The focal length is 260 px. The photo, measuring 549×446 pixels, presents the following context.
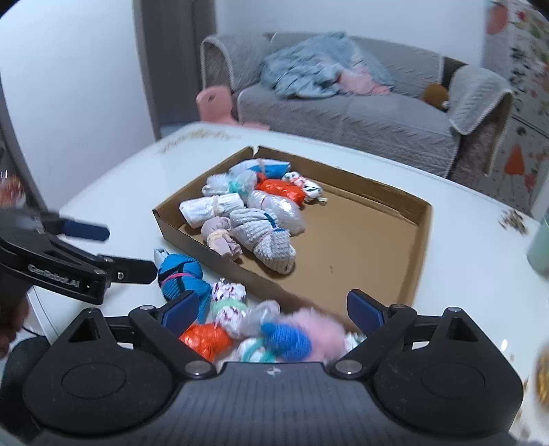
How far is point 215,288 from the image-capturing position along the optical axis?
0.248m

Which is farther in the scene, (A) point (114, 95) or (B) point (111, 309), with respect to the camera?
(A) point (114, 95)

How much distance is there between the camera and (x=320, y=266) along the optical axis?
28.8cm

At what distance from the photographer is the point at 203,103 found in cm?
102.2

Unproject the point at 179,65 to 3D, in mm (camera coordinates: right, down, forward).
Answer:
(-744, -1353, 1580)

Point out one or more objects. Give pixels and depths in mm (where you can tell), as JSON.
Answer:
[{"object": "orange bag", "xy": [280, 189], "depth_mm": 341}, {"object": "shallow cardboard box", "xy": [422, 213]}, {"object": "blue-and-white roll", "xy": [180, 274], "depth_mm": 234}]

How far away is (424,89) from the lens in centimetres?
111.4

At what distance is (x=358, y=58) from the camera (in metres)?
1.157

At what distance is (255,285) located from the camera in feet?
0.797

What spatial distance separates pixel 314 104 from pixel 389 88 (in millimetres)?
553

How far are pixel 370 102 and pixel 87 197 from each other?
3.904ft

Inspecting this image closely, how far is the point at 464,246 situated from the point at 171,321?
38.7cm

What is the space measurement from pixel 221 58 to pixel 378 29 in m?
0.972

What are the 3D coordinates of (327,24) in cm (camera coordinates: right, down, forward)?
(34.5, -136.4, 119.2)

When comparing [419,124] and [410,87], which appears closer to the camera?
[419,124]

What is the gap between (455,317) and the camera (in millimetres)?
68

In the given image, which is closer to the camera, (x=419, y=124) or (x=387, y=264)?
(x=387, y=264)

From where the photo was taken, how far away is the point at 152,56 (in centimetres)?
141.0
